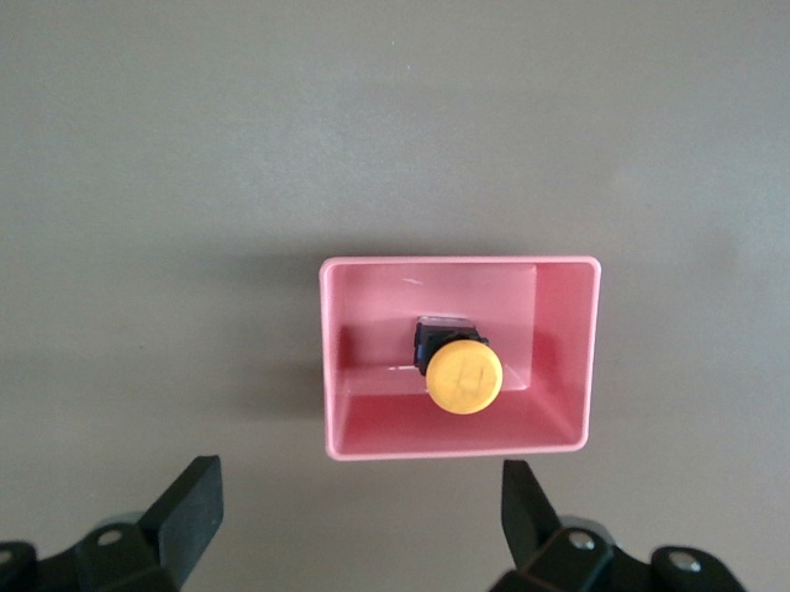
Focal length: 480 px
What's the grasp width for the yellow button? I need it in cm.
Answer:
3.8
From the camera, how far is the yellow button? I need it in cm.
Answer:
23.8
